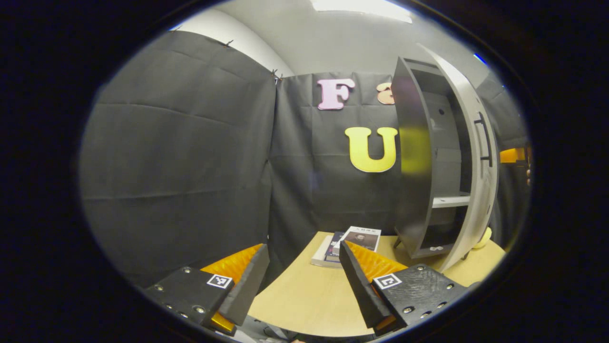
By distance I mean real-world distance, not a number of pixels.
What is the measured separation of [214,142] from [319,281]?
0.882m

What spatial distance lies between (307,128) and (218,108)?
604 millimetres

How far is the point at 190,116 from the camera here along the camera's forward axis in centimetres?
54.9

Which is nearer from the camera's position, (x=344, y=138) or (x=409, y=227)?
(x=409, y=227)

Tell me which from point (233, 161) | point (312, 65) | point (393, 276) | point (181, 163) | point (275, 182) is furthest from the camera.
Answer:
point (312, 65)

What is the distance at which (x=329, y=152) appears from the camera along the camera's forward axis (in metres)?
0.956

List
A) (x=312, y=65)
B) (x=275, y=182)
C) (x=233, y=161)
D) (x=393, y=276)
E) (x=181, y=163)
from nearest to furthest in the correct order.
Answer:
(x=393, y=276)
(x=181, y=163)
(x=233, y=161)
(x=275, y=182)
(x=312, y=65)

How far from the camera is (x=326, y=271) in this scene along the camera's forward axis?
52.0 cm

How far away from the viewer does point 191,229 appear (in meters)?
0.549

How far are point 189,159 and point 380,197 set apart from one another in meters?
1.092

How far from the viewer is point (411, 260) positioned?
47.3cm

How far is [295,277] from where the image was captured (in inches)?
18.95

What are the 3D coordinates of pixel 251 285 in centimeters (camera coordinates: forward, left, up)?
(8.1, 4.0, -9.7)

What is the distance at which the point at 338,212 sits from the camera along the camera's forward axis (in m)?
0.931

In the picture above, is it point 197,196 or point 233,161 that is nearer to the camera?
point 197,196

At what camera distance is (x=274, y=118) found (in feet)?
3.497

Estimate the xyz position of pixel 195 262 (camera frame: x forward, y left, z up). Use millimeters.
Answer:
(514, 575, -535)

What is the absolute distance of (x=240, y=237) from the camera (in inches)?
30.99

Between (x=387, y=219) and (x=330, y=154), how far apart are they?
620mm

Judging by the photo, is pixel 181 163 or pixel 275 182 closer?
pixel 181 163

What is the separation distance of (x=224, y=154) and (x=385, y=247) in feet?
3.493

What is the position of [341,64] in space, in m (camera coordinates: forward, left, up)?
(1.739, -0.590, 1.924)

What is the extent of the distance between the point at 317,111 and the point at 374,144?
0.476 meters
